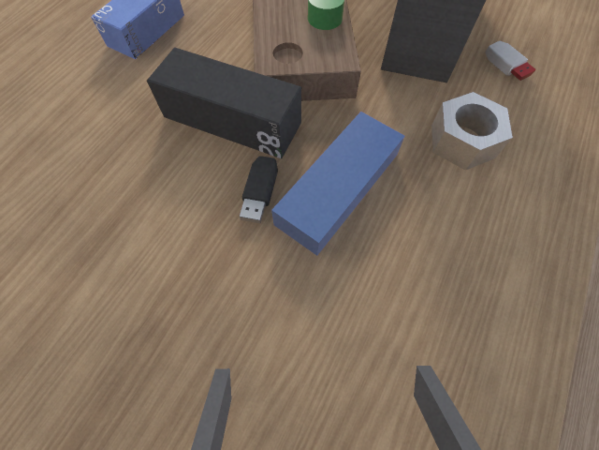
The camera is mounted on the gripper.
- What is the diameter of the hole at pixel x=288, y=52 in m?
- 0.02 m.
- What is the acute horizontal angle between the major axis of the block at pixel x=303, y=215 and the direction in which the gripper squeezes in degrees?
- 52°.
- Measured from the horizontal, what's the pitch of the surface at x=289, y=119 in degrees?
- 90°.
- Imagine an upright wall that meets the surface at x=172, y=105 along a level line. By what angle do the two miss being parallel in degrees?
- 0°.
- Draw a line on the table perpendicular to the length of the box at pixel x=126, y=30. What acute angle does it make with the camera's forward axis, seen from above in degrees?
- 60°.
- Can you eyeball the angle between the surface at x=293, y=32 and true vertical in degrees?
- 90°.
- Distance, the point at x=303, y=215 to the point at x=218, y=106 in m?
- 0.08 m.
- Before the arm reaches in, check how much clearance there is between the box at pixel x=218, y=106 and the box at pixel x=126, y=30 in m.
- 0.05 m.
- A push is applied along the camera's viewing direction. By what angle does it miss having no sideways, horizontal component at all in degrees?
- 26°.
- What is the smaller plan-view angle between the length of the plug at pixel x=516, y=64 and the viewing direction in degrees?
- 31°.
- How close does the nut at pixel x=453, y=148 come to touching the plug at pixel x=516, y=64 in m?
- 0.05 m.
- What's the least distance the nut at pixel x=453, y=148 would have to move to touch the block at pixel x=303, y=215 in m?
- 0.02 m.
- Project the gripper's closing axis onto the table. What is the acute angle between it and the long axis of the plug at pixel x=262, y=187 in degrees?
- 78°.
